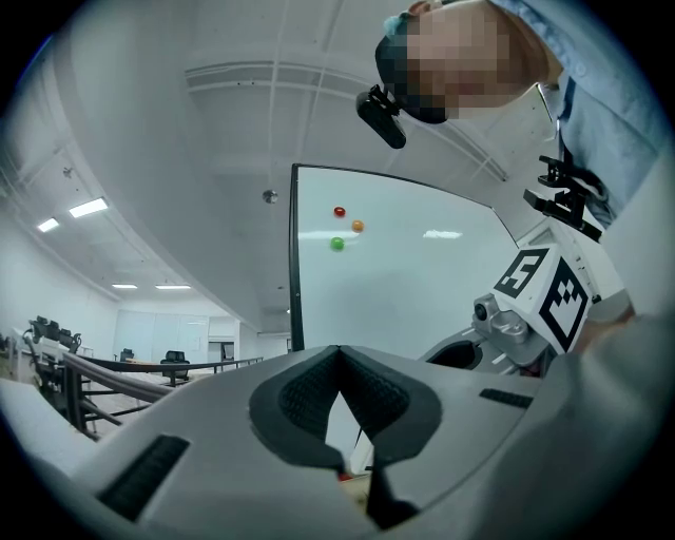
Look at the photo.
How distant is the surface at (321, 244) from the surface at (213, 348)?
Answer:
roughly 574.6 centimetres
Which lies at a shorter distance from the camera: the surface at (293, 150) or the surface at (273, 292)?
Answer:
the surface at (293, 150)
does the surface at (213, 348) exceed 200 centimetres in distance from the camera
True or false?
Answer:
true
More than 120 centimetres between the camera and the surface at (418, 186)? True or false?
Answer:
false
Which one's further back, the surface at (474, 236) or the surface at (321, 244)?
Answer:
the surface at (474, 236)
